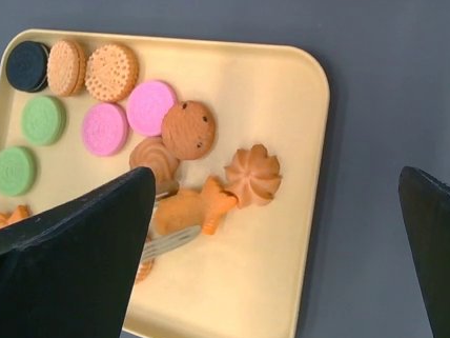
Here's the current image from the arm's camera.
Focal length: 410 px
**Were the tan cookie near (111, 75) swapped with the brown round cookie near (188, 122), would the tan cookie near (111, 75) move toward the left side of the frame?**
No

**From the camera's point of view, which way should the gripper move to get away from the tan cookie near (111, 75), left or right?**
Right

